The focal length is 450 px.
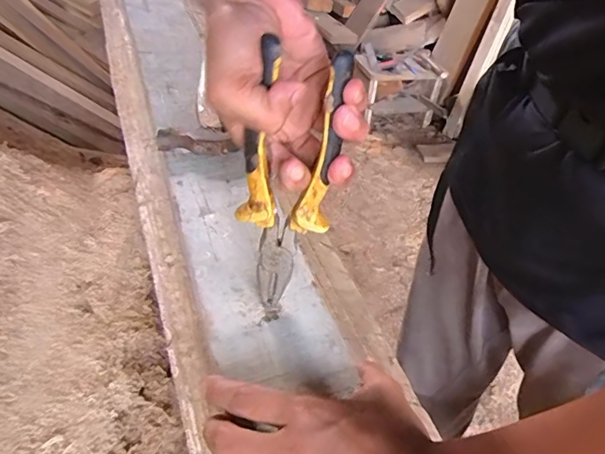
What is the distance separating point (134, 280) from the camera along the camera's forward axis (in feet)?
2.076

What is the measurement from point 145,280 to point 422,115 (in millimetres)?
1944

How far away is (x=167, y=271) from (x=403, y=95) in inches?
79.05

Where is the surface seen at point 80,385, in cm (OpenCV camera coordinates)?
(-22.4, 16.0, 50.0)

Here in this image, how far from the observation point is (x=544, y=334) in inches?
17.92

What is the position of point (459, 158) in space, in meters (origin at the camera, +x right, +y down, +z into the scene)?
(0.147, -0.065, 0.409)

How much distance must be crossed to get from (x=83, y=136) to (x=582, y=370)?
5.103ft

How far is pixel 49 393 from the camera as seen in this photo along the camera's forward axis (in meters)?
0.490

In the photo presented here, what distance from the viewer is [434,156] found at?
6.621ft

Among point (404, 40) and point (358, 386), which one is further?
point (404, 40)

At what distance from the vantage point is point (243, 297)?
0.382 meters

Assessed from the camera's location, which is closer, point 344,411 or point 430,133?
point 344,411

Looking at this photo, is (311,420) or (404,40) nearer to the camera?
(311,420)

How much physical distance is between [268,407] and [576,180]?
0.256 metres

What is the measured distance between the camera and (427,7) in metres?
2.425

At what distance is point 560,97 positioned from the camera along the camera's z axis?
0.282m

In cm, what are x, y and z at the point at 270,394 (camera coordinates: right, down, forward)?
(-1.9, 10.5, 29.8)

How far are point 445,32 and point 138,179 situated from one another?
2152 mm

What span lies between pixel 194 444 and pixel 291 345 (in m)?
0.100

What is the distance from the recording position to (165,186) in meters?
0.537

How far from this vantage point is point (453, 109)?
7.121 ft

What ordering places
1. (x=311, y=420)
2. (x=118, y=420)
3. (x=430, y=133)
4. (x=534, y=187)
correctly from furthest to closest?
(x=430, y=133)
(x=118, y=420)
(x=534, y=187)
(x=311, y=420)

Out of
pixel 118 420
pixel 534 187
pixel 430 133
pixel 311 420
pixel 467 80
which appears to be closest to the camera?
pixel 311 420
